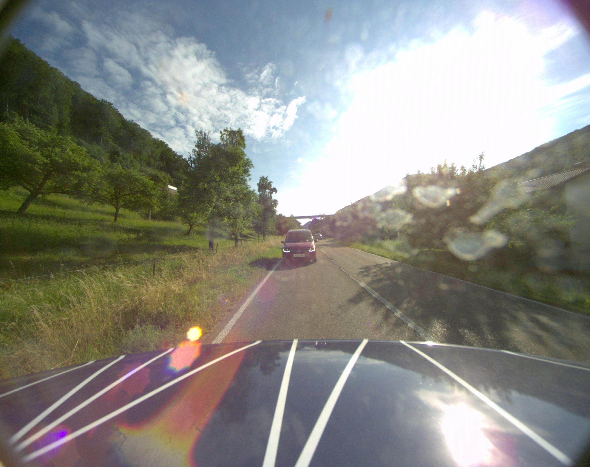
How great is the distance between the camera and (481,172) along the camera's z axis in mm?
11370

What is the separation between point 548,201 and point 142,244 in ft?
122

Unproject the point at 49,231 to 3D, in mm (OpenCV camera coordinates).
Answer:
(-12826, -212, 10754)

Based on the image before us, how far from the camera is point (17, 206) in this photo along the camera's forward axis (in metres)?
17.4

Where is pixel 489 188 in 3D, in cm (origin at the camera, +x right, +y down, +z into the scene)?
(1112, -270, 1191)

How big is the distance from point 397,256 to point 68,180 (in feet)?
84.8

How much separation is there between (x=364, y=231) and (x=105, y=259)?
30817mm

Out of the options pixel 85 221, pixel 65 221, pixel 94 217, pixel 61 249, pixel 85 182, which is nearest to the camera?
pixel 61 249

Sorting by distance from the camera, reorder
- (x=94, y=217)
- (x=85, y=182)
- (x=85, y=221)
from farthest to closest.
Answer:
(x=94, y=217) > (x=85, y=221) > (x=85, y=182)

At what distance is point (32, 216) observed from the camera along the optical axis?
15.5m

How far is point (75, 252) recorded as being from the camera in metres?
10.2

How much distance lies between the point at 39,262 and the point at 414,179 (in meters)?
19.2

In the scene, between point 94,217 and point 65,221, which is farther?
point 94,217

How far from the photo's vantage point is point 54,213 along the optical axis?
61.7ft

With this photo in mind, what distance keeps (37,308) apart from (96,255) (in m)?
7.71

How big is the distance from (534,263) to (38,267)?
23668mm

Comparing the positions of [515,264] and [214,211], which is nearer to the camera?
[214,211]

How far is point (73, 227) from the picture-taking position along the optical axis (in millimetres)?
13684

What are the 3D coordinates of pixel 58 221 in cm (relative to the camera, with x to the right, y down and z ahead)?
(-1642, -102, 1430)

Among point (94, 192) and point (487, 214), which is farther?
point (94, 192)

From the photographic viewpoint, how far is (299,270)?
935 cm

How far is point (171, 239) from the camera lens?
55.4 ft

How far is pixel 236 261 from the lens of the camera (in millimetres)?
9752
